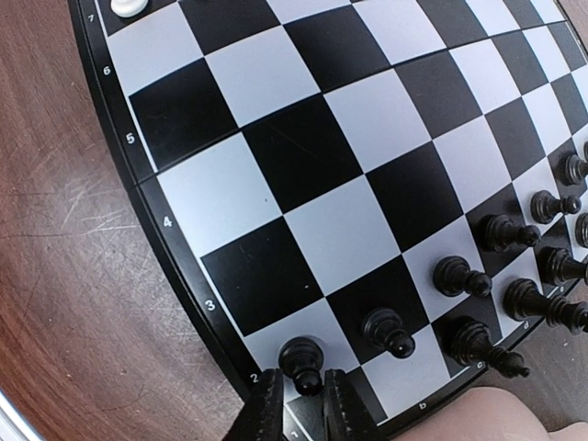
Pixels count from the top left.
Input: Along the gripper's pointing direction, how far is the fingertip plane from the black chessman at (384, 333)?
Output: 1.1 centimeters.
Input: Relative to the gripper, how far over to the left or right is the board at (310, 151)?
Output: Something like 0.2 centimeters right.
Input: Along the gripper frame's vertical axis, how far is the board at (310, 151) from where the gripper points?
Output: Roughly 6.6 centimeters up.
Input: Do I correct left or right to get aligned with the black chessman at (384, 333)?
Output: Right, judging by the image.
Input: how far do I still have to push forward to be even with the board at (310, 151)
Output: Around 4.1 centimeters to go.
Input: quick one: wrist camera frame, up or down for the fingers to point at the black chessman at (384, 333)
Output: Up from the camera's view.
